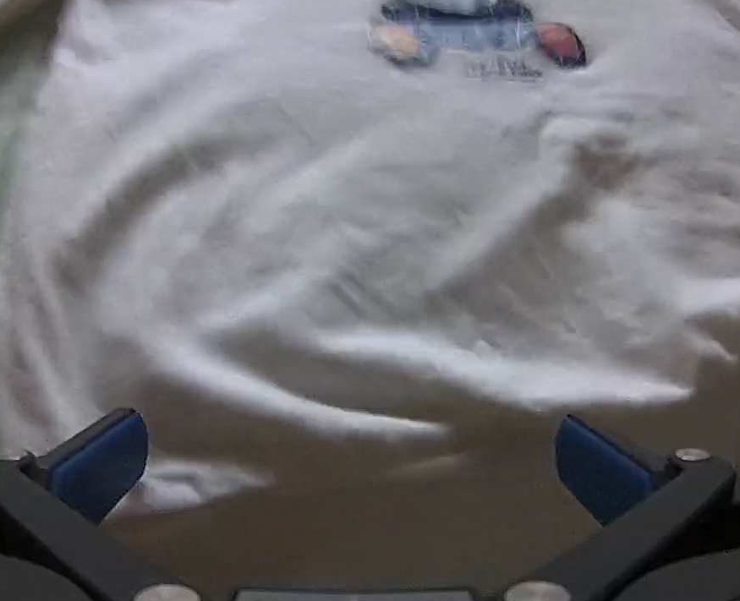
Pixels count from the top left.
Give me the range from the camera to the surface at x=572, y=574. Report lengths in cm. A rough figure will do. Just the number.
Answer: 7
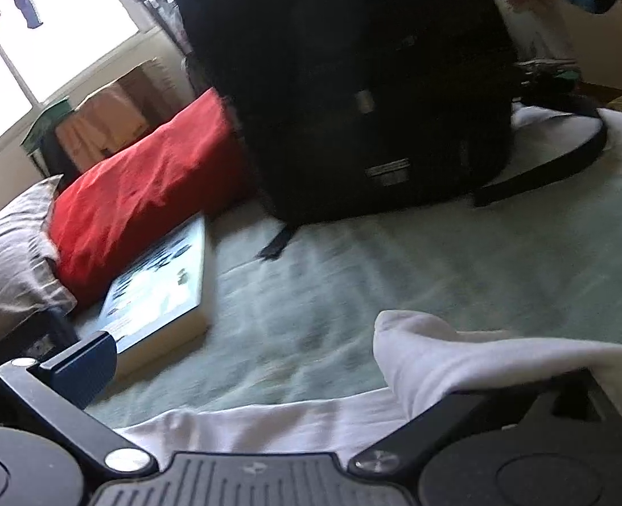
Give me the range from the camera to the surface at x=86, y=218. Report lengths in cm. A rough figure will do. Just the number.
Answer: 77
